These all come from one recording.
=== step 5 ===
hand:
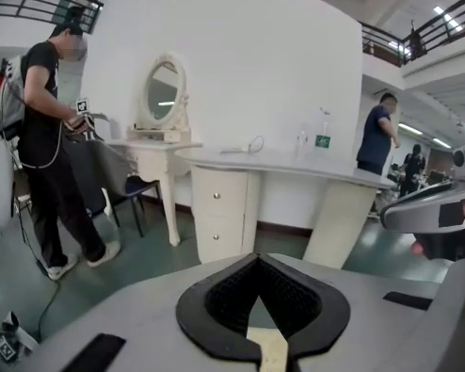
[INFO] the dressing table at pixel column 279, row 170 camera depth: 539 mm
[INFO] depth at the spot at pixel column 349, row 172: 532 mm
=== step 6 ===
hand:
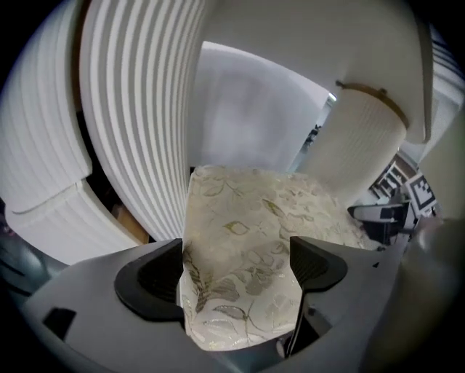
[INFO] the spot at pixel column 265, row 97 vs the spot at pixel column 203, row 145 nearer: the spot at pixel column 265, row 97
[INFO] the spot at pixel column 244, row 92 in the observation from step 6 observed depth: 429 mm
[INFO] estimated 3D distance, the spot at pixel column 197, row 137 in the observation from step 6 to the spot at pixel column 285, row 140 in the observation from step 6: 527 mm
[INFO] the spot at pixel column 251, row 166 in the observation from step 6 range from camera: 741 mm
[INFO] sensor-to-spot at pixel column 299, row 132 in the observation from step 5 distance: 955 mm
